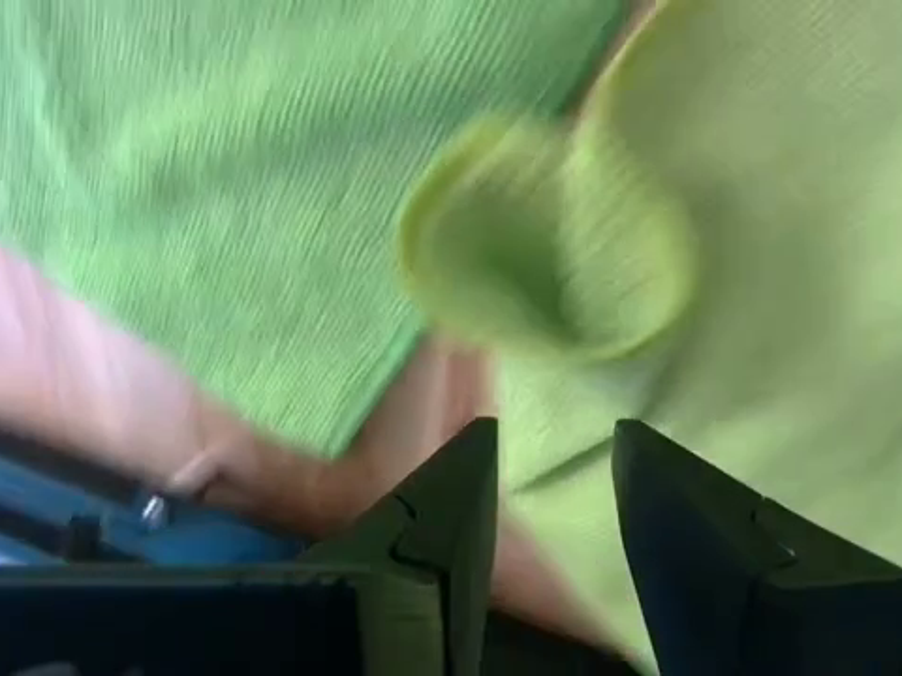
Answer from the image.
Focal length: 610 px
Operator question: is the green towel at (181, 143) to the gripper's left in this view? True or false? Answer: True
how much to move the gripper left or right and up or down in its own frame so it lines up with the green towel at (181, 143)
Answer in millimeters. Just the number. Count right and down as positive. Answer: [-108, -50]
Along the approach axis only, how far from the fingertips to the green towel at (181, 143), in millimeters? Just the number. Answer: 92
